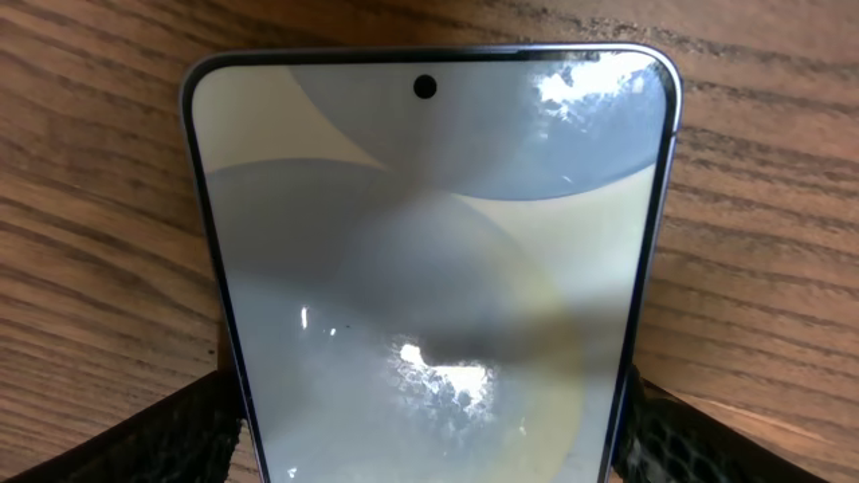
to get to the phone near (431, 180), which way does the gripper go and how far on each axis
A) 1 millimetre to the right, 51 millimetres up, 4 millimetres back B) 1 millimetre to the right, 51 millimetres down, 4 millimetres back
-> A
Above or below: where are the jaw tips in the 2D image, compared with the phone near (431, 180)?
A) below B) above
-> A
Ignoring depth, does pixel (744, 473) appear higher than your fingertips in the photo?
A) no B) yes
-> A
